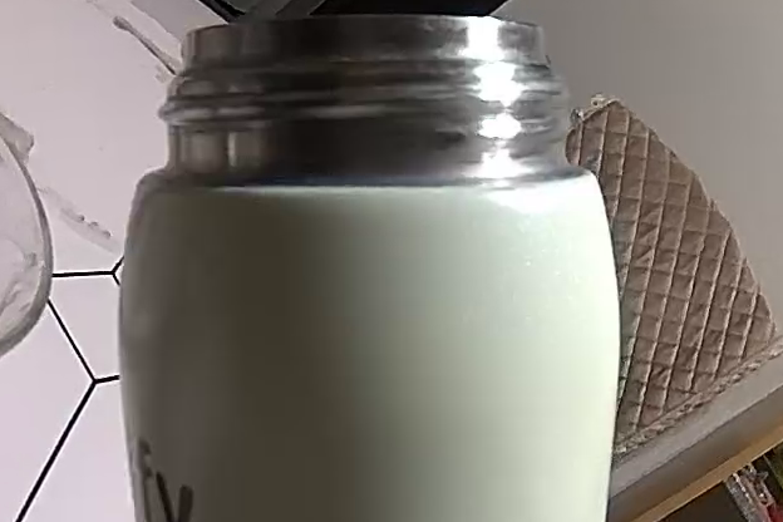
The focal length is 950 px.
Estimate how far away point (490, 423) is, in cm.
8.7
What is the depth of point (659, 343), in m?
1.214
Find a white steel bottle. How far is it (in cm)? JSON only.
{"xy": [368, 275], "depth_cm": 7.9}
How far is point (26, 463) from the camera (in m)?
0.254
